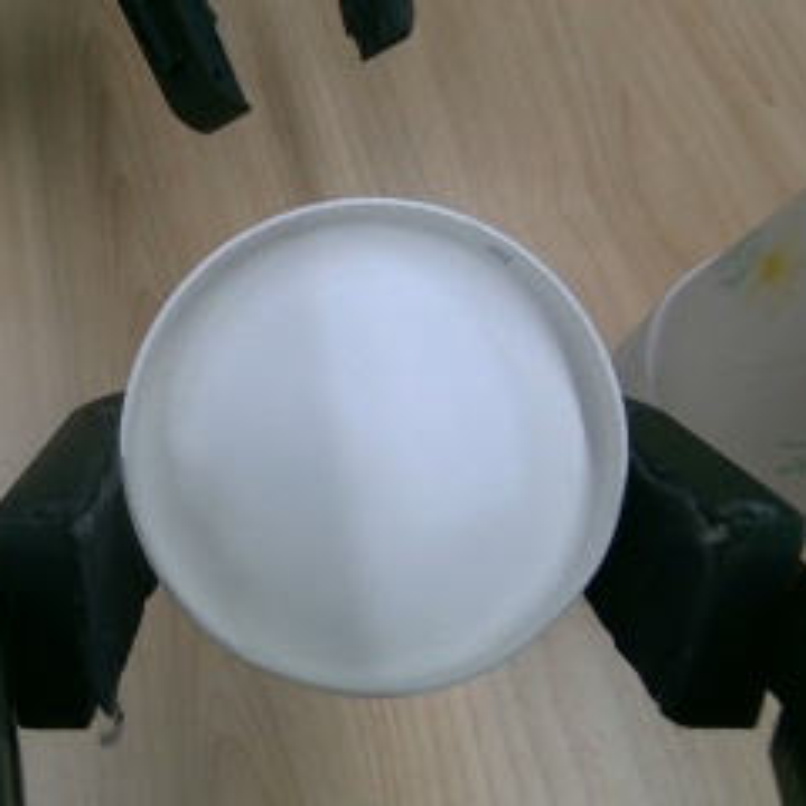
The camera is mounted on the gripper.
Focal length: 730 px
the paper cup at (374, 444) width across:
5.4 cm
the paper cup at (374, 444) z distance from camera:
8.1 cm
